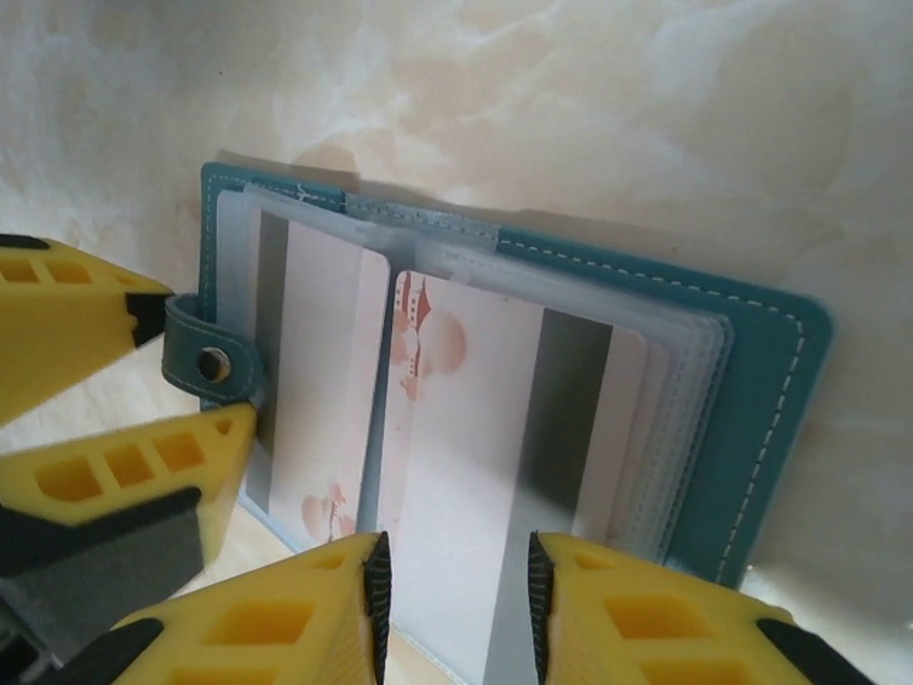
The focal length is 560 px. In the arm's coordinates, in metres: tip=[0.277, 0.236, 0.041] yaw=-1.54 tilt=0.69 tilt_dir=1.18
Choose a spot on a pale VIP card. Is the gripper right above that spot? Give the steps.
Pale VIP card: at (324, 324)
Going straight down, the gripper lands at: (516, 519)
Gap right in the image ≈ -0.054 m
Gap up in the image ≈ 0.034 m
Image right, in the arm's axes = (cos(yaw), sin(yaw)) = (cos(-1.54), sin(-1.54)) = (0.031, -1.000)
Image up, in the arm's axes = (-sin(yaw), cos(yaw)) = (1.000, 0.031)
Move = gap right · image right + gap up · image up = -0.054 · (0.031, -1.000) + 0.034 · (1.000, 0.031) = (0.032, 0.055) m
Goal = tip + move = (0.277, 0.236) + (0.032, 0.055) = (0.309, 0.291) m
Length of the move = √(0.032² + 0.055²) = 0.064 m
Lined up (within 0.02 m)? 0.064 ≥ 0.02, so no
